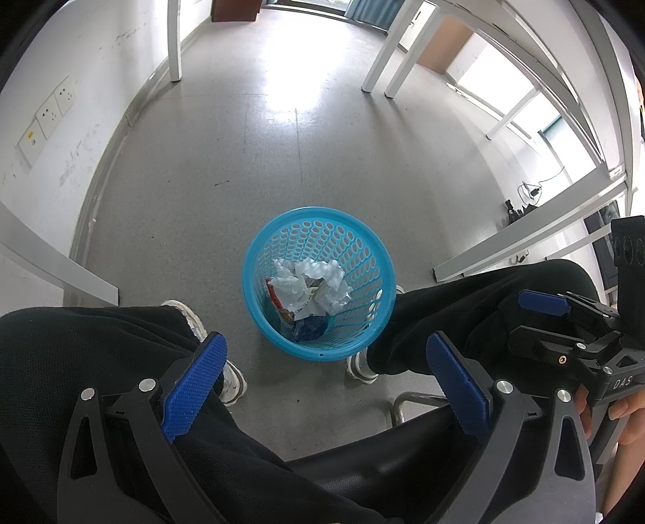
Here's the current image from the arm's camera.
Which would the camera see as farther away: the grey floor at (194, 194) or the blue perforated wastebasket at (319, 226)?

grey floor

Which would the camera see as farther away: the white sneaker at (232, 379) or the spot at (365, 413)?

spot at (365, 413)

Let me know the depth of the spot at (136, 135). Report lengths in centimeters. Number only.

64.5

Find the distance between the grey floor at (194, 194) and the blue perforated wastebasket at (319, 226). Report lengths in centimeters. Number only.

44.0

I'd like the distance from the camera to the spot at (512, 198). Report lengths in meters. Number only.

1.239

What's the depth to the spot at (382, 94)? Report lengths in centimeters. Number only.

116.6

